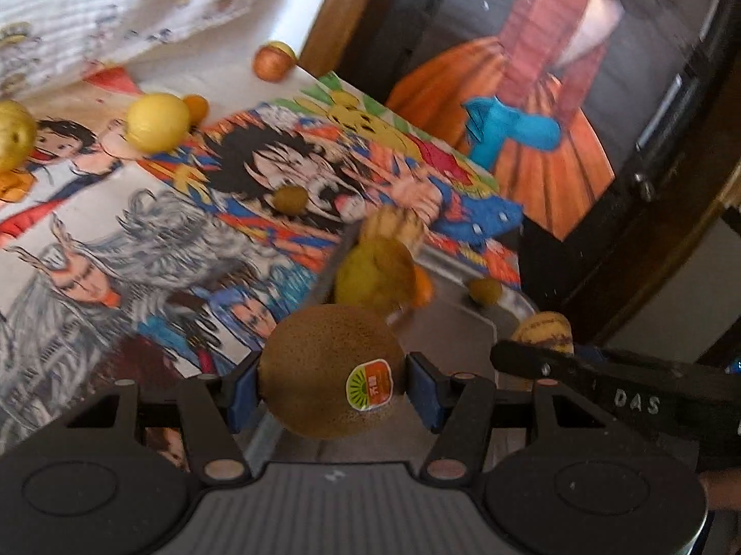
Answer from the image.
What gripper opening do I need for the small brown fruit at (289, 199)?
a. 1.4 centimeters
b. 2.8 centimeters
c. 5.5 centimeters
b

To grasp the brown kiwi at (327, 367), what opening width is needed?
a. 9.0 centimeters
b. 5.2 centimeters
b

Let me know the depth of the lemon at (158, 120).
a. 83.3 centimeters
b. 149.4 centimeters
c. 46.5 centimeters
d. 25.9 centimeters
d

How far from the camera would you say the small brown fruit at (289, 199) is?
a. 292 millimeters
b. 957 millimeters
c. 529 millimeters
a

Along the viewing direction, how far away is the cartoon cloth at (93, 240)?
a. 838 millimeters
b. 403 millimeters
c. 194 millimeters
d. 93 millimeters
c

